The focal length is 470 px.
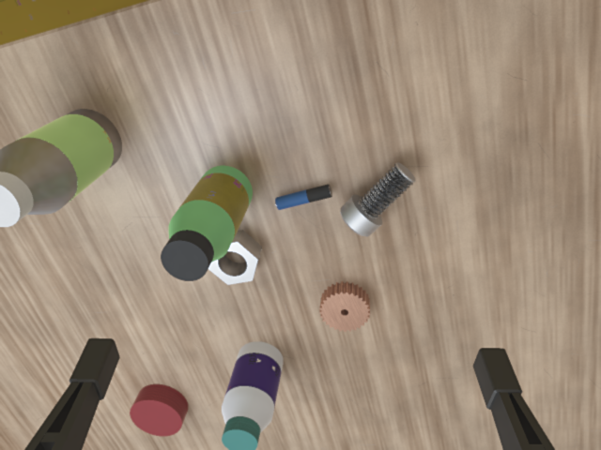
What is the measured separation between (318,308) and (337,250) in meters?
0.065

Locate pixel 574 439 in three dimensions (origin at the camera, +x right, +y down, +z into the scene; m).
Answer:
(0.273, 0.214, 0.472)

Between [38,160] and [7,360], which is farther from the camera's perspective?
[7,360]

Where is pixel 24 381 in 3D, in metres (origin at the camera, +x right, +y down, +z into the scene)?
(-0.305, 0.173, 0.524)

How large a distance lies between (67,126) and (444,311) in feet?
1.092

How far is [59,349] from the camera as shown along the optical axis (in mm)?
493

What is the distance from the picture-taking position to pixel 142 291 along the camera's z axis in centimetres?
44.1

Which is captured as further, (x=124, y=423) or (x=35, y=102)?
(x=124, y=423)

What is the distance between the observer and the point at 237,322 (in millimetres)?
447

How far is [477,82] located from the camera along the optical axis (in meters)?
0.318

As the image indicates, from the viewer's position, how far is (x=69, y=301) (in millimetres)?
458

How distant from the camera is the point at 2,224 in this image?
11.02 inches

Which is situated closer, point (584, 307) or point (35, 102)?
point (35, 102)

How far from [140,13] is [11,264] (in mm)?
272

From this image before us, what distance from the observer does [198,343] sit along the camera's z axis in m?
0.466

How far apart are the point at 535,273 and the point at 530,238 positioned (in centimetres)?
3.4

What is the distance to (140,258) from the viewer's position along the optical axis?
0.423 metres
